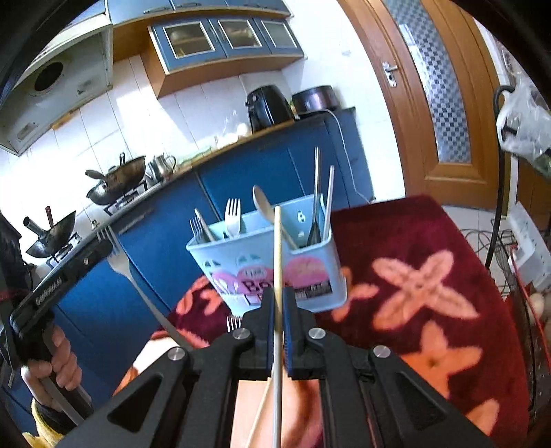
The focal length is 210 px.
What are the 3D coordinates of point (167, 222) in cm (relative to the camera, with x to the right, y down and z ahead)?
(-39.1, -6.0, 68.8)

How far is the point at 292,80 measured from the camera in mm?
1431

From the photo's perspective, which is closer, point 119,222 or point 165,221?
point 119,222

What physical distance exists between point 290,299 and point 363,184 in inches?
61.95

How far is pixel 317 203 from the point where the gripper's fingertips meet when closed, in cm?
15.5

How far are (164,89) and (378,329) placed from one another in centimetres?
138.7

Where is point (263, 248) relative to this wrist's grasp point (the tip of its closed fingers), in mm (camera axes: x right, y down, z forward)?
(-15, -26, 110)

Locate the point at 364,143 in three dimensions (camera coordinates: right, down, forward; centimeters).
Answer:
(67.3, -73.7, 140.0)

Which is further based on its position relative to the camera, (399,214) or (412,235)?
(399,214)

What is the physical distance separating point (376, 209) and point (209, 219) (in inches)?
23.67

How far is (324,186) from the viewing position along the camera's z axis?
3.896 feet

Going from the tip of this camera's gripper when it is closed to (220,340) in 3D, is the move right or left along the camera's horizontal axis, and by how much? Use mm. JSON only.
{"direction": "left", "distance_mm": 23}

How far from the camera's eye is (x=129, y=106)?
830 millimetres

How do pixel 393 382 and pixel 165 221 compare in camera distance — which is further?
pixel 165 221

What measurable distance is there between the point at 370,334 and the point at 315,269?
0.10 m

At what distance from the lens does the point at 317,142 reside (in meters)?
1.10

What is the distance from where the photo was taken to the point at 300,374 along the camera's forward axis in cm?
6.7

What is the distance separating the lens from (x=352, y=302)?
0.872 ft

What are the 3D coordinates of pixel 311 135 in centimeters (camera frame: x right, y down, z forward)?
(19.3, -57.3, 106.2)

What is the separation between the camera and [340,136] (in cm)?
122.2

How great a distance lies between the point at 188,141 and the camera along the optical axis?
1120 millimetres

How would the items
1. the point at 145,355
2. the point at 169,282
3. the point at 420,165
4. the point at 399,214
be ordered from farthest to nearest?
the point at 420,165 > the point at 169,282 > the point at 399,214 > the point at 145,355

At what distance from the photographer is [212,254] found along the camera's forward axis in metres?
0.27

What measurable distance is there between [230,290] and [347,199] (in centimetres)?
125.0

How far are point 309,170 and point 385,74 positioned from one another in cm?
87.7

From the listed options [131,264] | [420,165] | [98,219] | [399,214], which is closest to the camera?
[399,214]

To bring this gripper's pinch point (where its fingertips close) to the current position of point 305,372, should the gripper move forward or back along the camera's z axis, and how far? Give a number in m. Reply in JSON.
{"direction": "back", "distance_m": 0.063}
